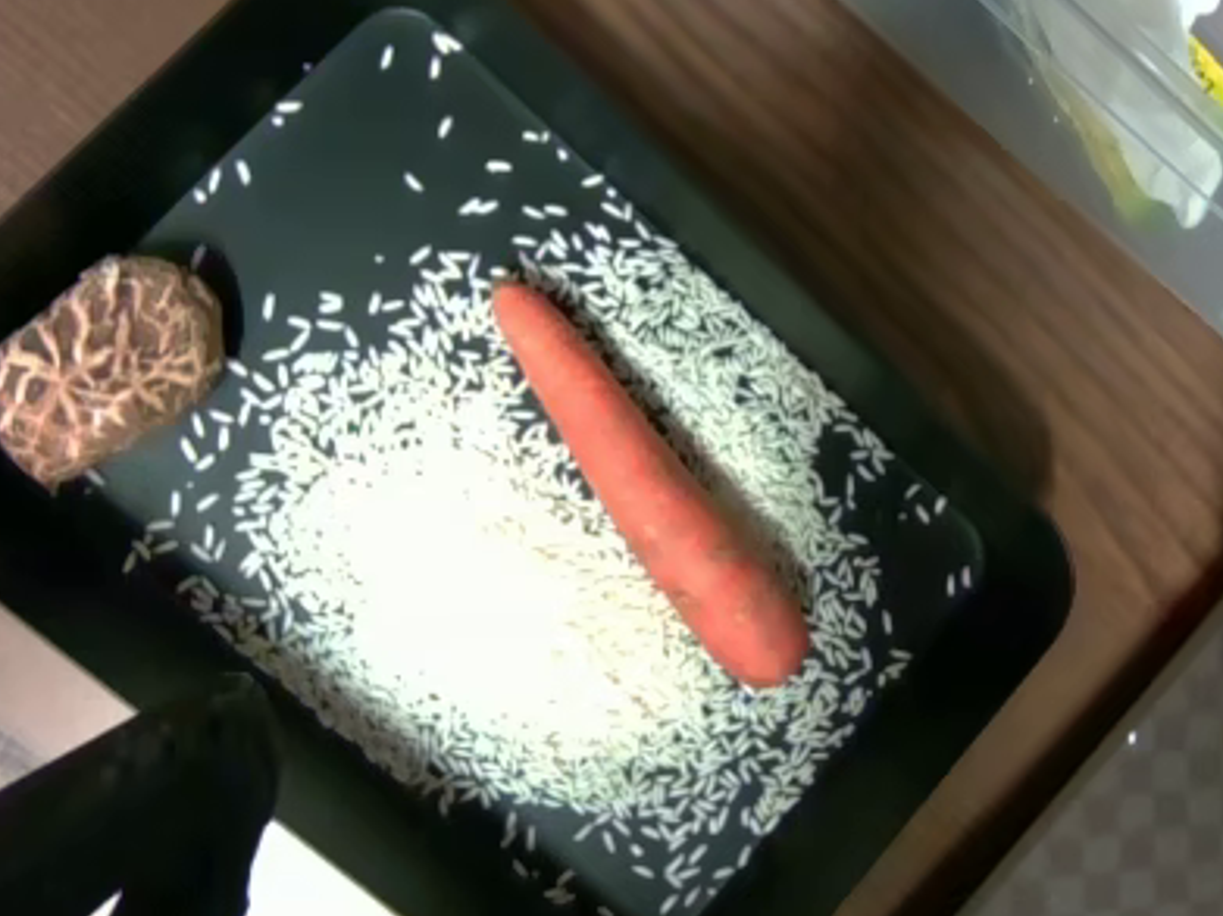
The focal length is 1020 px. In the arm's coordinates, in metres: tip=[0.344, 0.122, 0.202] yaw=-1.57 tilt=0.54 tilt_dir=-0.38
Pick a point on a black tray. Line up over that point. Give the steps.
Black tray: at (32, 545)
Spot straight below the gripper: (607, 511)
Error right in the picture ≈ -0.148 m
Error up in the picture ≈ -0.008 m
Picture right, in the arm's axes = (cos(yaw), sin(yaw)) = (cos(-1.57), sin(-1.57)) = (0.001, -1.000)
Picture up, in the arm's axes = (-sin(yaw), cos(yaw)) = (1.000, 0.001)
Move = error right * picture right + error up * picture up = -0.148 * (0.001, -1.000) + (-0.008) * (1.000, 0.001) = (-0.008, 0.148) m
Target = tip + move = (0.344, 0.122) + (-0.008, 0.148) = (0.336, 0.270) m
Length of the move = sqrt((-0.008)^2 + 0.148^2) = 0.148 m
Already lined up (within 0.02 m)? 0.148 >= 0.02, so no
